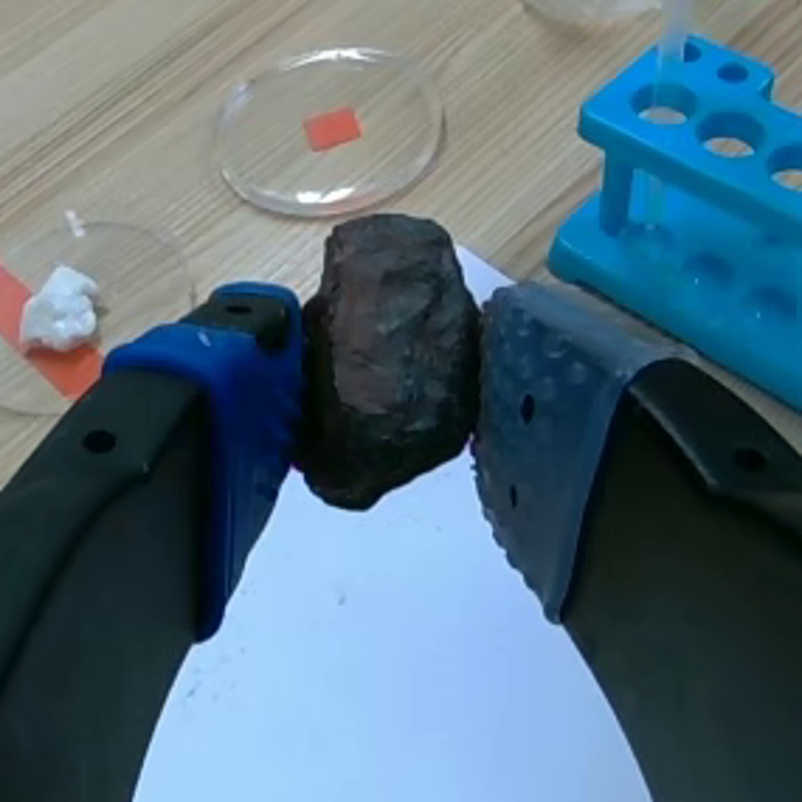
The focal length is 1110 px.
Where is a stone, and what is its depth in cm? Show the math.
Position in the image: (389, 316)
Edge pixels: (383, 493), (400, 215)
Apparent size = sqrt((400 - 383)**2 + (493 - 215)**2) = 279 px
True size ~ 3.3 cm
Distance from the camera = focal length * true size / apparent size = 1110 * 3.3 / 279 = 13.1 cm
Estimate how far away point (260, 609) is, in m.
0.33
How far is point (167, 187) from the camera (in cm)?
44.7
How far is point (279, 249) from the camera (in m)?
0.41
